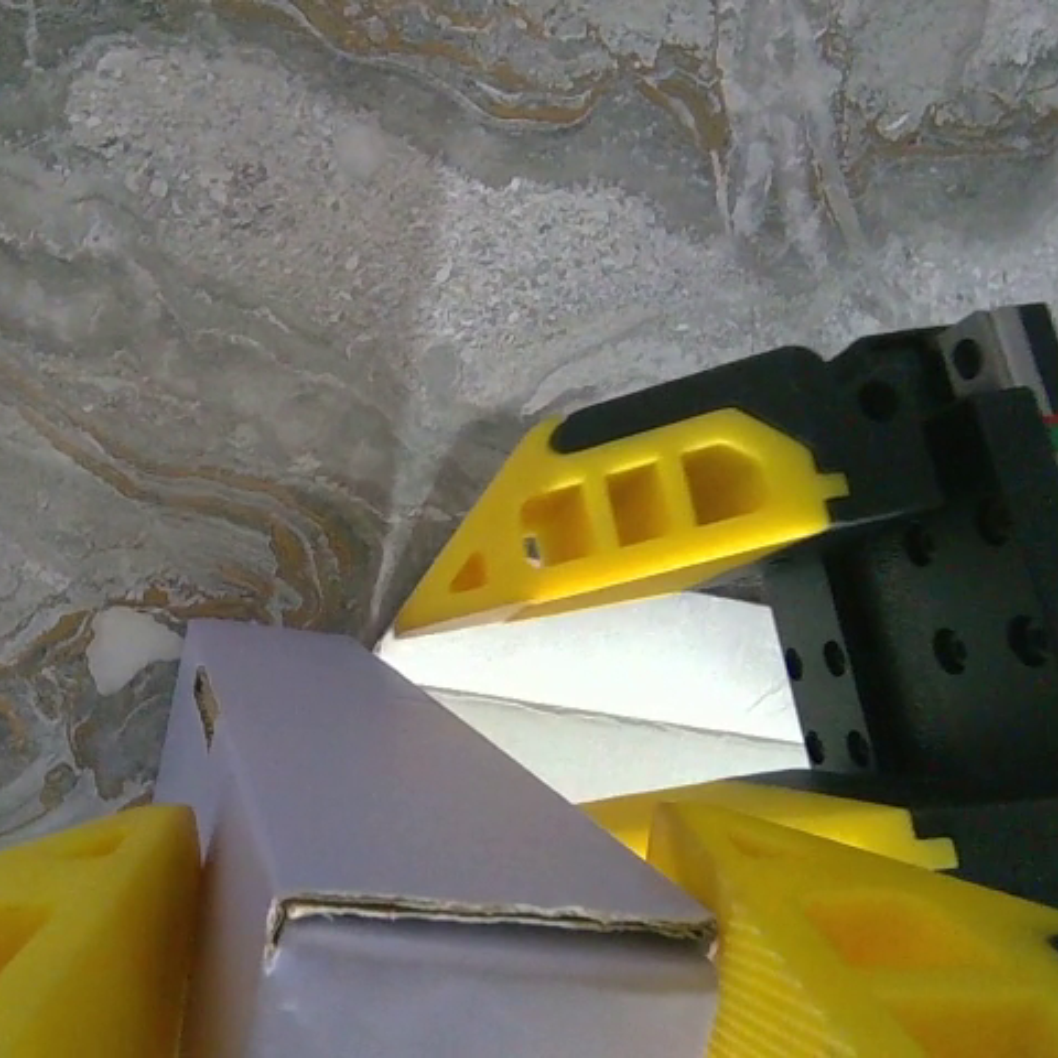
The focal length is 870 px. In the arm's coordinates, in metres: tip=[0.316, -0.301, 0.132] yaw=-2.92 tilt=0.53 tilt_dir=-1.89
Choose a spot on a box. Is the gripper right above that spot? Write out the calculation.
Box: pixel (422, 794)
Spot straight below the gripper: (421, 855)
Gap right in the image: about -0.001 m
Gap up in the image: about 0.006 m
Image right, in the arm's axes = (cos(yaw), sin(yaw)) = (cos(-2.92), sin(-2.92)) = (-0.976, -0.220)
Image up, in the arm's axes = (-sin(yaw), cos(yaw)) = (0.220, -0.976)
Move = gap right * image right + gap up * image up = -0.001 * (-0.976, -0.220) + 0.006 * (0.220, -0.976) = (0.002, -0.006) m
Goal = tip + move = (0.316, -0.301) + (0.002, -0.006) = (0.318, -0.307) m
Distance to move = sqrt(0.002^2 + (-0.006)^2) = 0.006 m
Lined up (within 0.02 m)? 0.006 < 0.02, so yes
